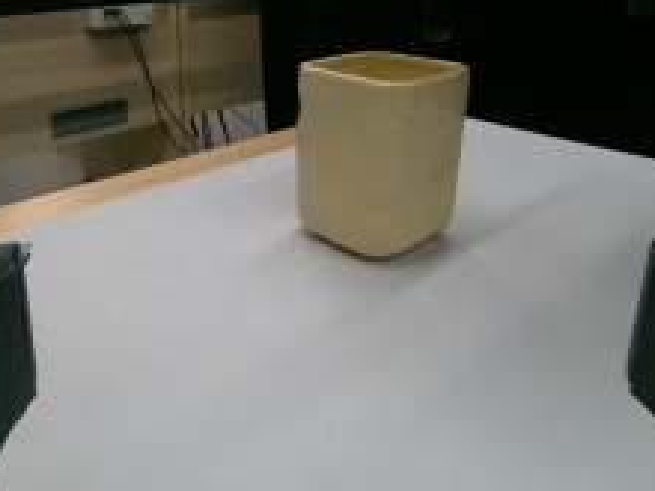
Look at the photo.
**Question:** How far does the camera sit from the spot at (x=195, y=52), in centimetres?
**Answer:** 169.0 cm

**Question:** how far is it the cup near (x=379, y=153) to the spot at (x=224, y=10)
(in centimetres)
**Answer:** 149.3 cm

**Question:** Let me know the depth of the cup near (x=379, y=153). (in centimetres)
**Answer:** 36.4 cm

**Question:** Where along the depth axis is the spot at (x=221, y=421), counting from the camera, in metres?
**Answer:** 0.267 m

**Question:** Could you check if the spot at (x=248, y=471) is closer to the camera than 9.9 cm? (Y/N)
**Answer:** N

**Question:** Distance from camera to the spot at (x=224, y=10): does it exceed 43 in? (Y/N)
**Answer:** Y

